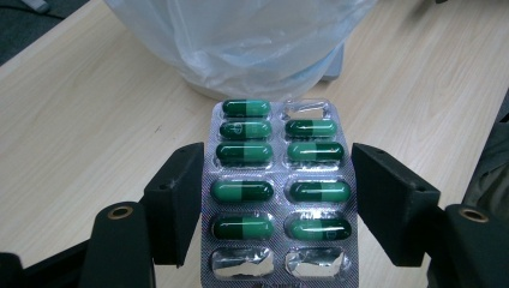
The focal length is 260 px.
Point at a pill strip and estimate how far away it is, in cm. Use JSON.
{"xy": [276, 193], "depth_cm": 8.5}
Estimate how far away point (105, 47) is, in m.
0.384
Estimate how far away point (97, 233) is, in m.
0.058
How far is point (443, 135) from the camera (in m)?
0.323
